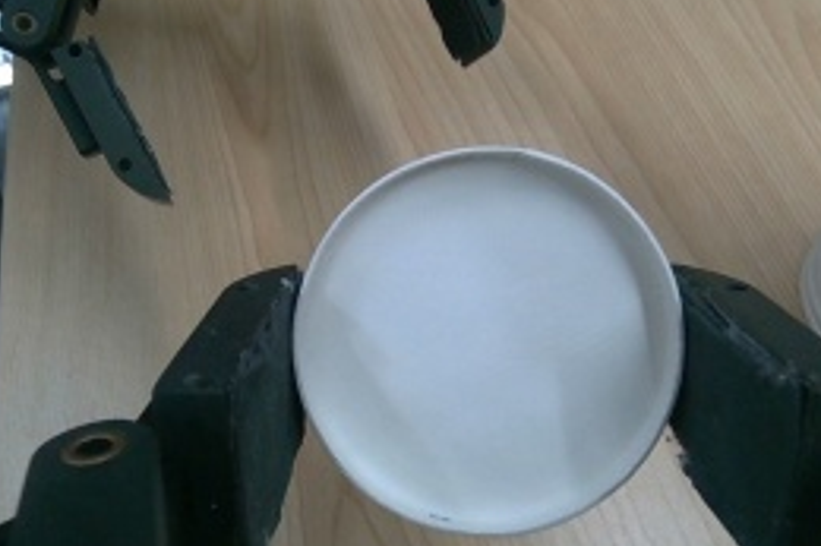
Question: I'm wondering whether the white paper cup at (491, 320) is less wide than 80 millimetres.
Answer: yes

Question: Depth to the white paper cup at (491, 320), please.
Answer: approx. 93 millimetres

